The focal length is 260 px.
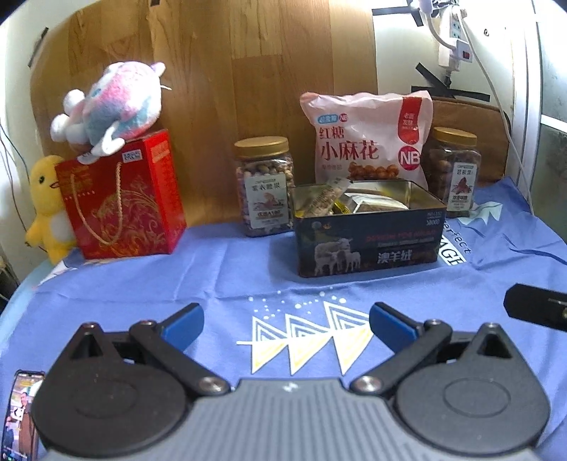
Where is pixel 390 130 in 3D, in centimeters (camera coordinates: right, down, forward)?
(16.9, -19.0, 39.5)

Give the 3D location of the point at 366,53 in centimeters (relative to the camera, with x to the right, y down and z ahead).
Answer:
(13.9, -34.6, 37.5)

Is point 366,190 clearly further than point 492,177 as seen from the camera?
No

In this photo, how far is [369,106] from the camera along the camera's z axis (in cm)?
37.9

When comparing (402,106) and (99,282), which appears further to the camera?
(402,106)

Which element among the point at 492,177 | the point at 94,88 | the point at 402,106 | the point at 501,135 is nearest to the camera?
the point at 94,88

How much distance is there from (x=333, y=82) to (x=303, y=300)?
1.220 ft

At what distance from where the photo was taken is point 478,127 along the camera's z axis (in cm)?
43.4

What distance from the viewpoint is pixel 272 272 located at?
0.343 meters

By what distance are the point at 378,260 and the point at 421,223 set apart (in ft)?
0.241

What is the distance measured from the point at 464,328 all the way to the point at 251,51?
1.658 feet

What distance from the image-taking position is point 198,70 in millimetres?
371

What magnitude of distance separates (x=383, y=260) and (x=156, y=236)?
0.346 metres

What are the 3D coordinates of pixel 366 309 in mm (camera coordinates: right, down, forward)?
(84, 71, 274)

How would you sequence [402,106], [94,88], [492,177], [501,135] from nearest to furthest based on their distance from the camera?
[94,88] → [402,106] → [501,135] → [492,177]

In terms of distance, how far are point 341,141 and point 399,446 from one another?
1.392 ft

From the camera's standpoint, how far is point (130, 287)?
0.323m

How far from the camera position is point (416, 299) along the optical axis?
0.275 meters

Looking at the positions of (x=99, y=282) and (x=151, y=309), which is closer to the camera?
(x=151, y=309)

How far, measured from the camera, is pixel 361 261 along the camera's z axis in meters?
0.326

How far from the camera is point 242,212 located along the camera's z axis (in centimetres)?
42.9

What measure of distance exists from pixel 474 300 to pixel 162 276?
41.3 centimetres

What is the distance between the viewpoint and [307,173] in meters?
0.483
